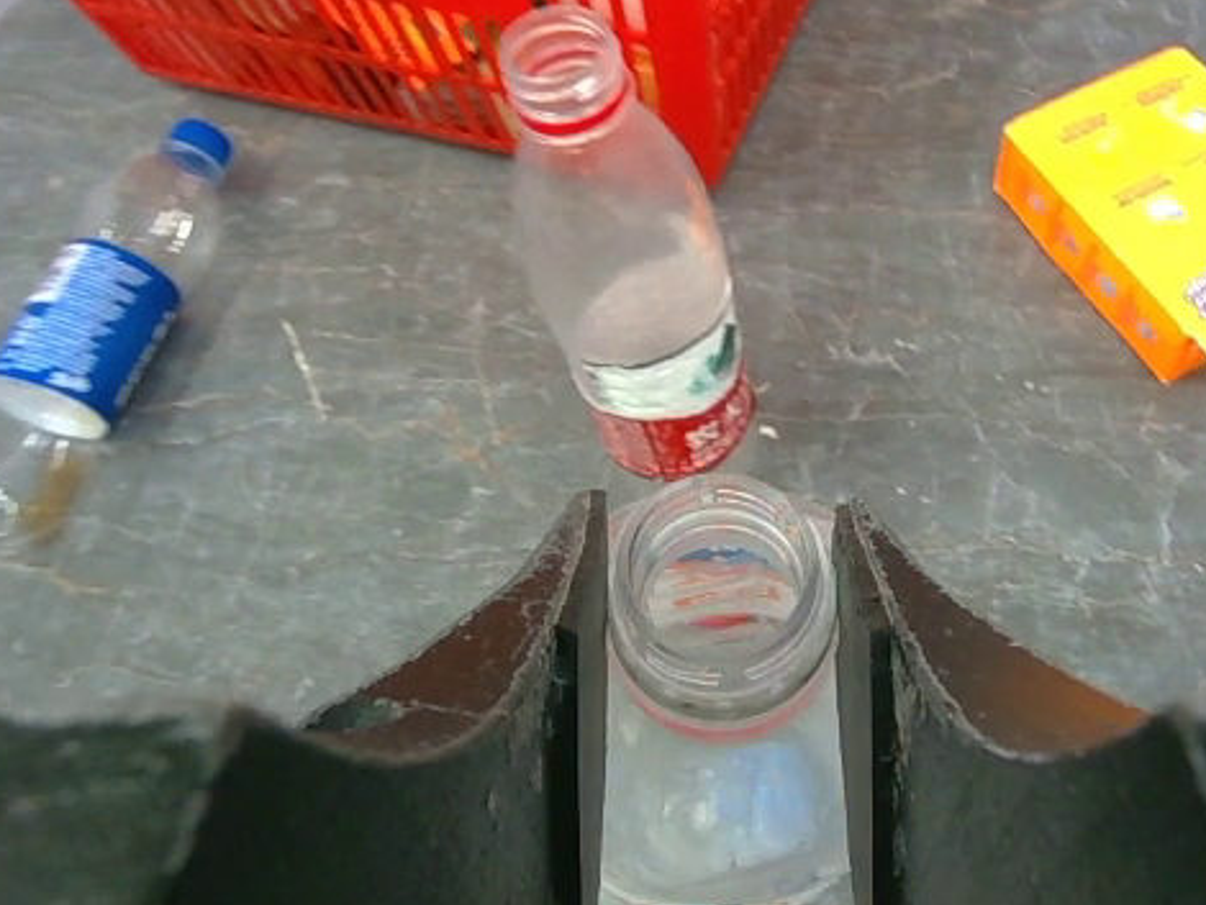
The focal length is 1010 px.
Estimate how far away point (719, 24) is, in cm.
43.0
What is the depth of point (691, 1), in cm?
39.5
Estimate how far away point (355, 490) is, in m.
0.450
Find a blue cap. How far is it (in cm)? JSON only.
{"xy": [201, 137], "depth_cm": 52.2}
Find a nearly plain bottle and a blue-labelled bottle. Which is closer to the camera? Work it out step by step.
Nearly plain bottle: pixel (611, 208), depth ≈ 27.2 cm
Blue-labelled bottle: pixel (14, 444), depth ≈ 48.0 cm
Comparison: 27.2 < 48.0
Closer: nearly plain bottle
